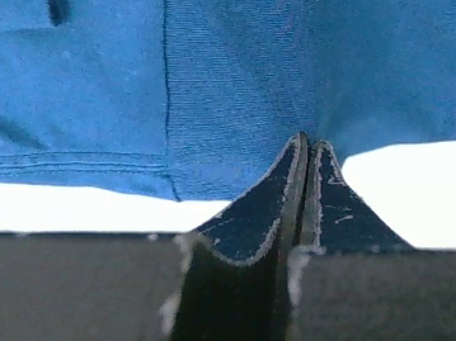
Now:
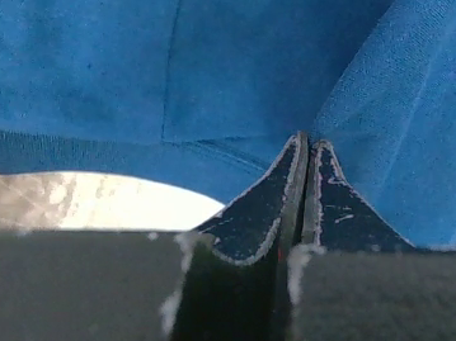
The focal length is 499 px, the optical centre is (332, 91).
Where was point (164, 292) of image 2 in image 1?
on the gripper
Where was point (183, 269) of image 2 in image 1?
on the gripper
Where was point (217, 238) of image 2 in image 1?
on the gripper
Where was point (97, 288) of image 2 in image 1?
on the gripper
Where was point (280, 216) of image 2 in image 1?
on the gripper
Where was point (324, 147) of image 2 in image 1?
on the gripper
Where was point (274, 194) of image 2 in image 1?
on the gripper
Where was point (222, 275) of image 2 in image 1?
on the gripper
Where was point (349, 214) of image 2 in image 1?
on the gripper
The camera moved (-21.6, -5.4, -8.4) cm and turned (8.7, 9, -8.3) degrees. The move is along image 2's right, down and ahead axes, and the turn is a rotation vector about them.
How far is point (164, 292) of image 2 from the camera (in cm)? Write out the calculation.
In image 1: it moves with the camera, so can't triangulate
Estimated depth ≈ 3.3 cm
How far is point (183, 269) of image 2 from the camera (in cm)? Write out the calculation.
In image 1: it moves with the camera, so can't triangulate
Estimated depth ≈ 3.6 cm
